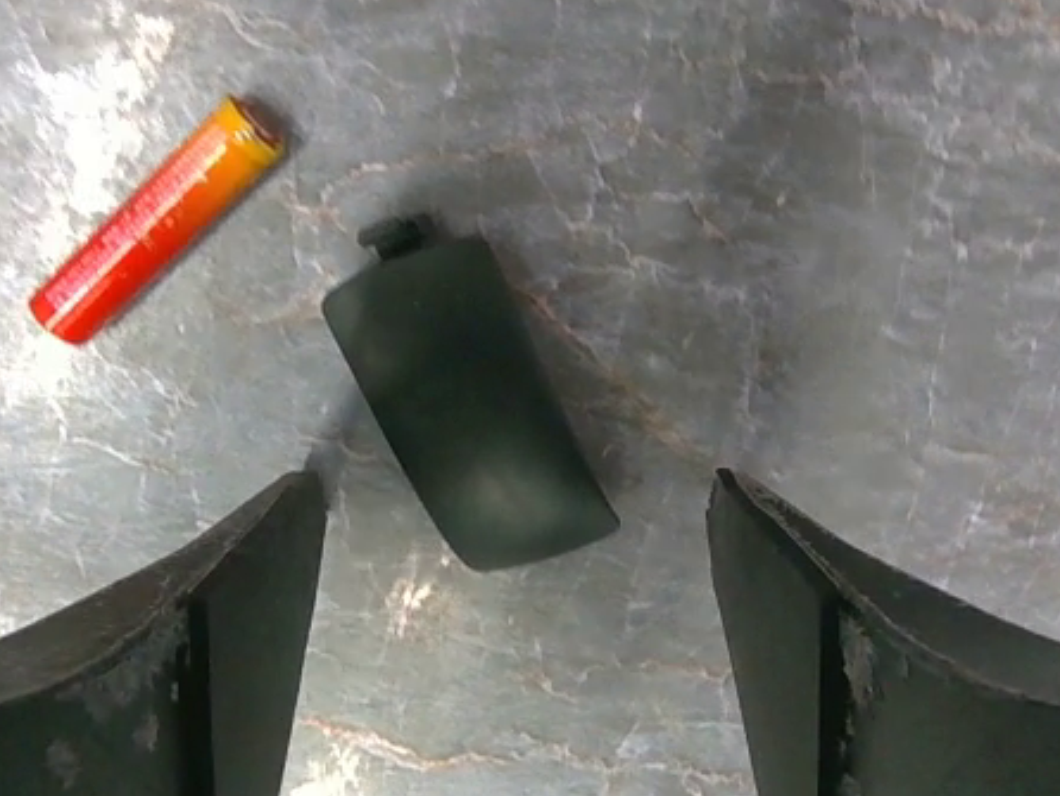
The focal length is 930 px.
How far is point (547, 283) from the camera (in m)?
0.144
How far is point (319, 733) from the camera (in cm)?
16.8
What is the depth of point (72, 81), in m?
0.131
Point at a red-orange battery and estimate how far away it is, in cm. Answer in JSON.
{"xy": [231, 150], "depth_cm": 12.6}
